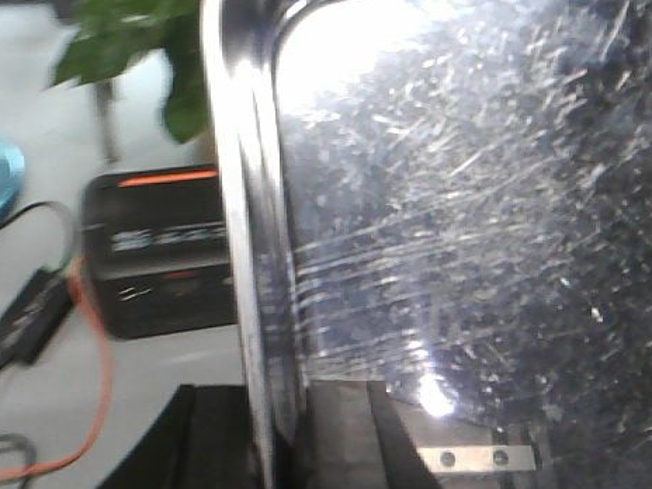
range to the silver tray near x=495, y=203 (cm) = 17
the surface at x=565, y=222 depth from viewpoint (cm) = 17
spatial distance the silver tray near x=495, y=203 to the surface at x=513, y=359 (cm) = 4
